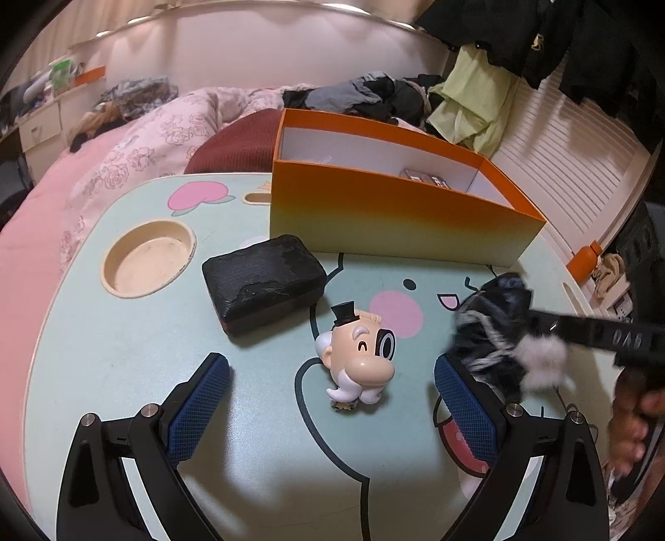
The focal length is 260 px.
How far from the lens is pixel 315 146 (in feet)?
0.737

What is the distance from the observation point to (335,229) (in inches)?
6.33

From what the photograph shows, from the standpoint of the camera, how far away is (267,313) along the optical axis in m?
0.120

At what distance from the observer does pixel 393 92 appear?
2.738 feet

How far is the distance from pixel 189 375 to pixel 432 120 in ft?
3.853

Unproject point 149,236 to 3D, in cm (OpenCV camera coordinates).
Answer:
(-14.6, -3.7, 16.4)

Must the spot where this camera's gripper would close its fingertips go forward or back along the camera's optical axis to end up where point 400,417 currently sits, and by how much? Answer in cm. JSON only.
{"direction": "back", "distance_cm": 1.9}

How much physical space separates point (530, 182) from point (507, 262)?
746 mm

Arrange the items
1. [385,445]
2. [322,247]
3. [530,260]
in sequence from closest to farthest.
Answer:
1. [385,445]
2. [322,247]
3. [530,260]

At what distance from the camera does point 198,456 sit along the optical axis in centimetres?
8.0

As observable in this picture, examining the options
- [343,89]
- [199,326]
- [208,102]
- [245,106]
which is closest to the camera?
[199,326]

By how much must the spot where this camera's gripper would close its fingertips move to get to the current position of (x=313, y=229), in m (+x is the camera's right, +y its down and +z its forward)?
(-0.012, -0.069, 0.028)

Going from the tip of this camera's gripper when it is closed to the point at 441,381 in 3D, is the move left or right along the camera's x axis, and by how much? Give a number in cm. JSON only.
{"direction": "right", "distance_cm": 4.9}

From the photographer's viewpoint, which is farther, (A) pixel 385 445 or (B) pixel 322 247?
(B) pixel 322 247

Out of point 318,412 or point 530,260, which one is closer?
point 318,412

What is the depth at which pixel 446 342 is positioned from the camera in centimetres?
14.6

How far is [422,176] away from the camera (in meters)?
0.253

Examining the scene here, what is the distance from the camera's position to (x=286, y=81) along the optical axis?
92.9 centimetres

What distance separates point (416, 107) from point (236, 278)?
112.2cm

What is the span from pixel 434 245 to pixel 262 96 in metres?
0.976

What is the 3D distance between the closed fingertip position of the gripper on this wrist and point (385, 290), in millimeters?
58

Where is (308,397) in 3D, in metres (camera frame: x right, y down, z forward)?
(-0.011, 0.053, 0.111)

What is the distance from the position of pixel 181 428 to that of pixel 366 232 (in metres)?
0.149

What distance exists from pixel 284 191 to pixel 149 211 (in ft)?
0.444

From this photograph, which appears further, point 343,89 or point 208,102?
point 343,89

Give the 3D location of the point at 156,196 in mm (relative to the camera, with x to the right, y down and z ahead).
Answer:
(-163, -81, 188)

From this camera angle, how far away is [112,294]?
0.384ft
